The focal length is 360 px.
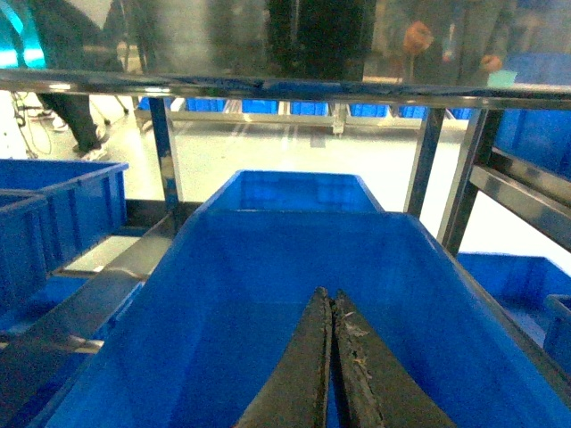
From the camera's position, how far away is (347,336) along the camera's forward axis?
0.257 ft

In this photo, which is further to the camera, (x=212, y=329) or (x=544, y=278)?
(x=544, y=278)

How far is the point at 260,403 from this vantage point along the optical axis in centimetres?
6.2

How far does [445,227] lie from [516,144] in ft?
0.80

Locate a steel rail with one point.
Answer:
(268,87)

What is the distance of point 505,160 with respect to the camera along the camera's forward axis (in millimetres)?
784

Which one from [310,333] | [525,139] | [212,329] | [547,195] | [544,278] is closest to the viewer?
[310,333]

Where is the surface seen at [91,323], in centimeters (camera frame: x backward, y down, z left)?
(-57.5, 16.2, 32.0)

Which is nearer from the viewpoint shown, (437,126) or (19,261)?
(19,261)

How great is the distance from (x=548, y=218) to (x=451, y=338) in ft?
1.25

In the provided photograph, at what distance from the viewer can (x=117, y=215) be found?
964mm

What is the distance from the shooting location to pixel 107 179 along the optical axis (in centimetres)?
88.8

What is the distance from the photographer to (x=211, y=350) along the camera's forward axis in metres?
0.49

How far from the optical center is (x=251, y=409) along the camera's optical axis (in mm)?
60

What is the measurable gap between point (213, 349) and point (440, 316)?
0.972ft

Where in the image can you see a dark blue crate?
(268, 267)

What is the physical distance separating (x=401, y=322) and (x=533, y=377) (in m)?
0.28

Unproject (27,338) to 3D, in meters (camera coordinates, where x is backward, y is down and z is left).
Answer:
(-0.450, 0.145, 0.330)

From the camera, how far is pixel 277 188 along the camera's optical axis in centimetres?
96.5
